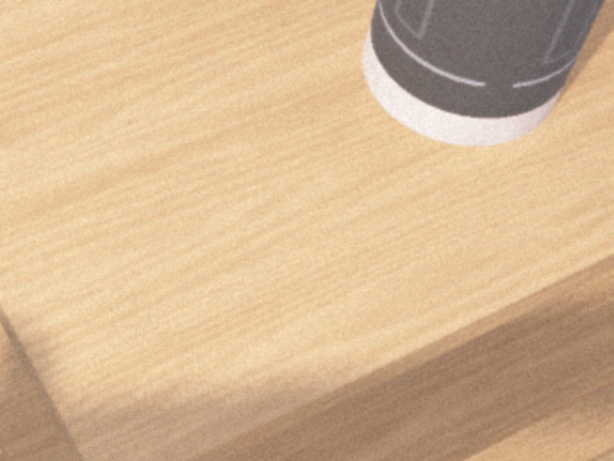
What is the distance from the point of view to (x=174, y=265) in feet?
1.323

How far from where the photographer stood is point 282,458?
52.1 cm

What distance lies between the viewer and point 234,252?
0.409 metres

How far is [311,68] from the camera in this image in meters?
0.457
